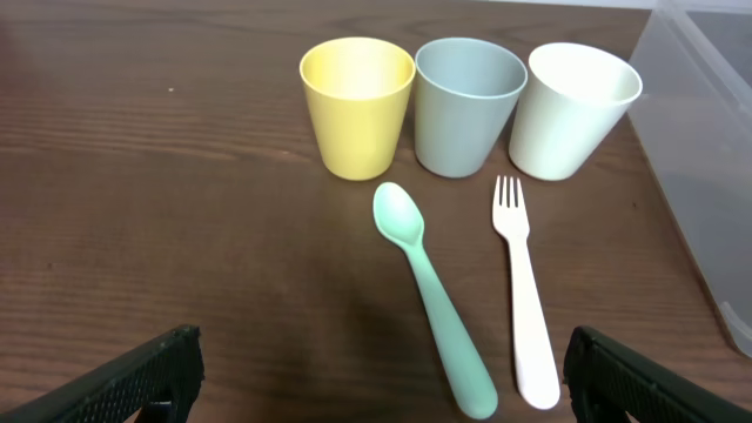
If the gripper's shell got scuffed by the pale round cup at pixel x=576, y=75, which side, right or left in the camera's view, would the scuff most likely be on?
right

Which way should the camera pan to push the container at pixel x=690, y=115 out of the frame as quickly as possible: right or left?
left

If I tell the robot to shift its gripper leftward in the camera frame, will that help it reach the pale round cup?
no

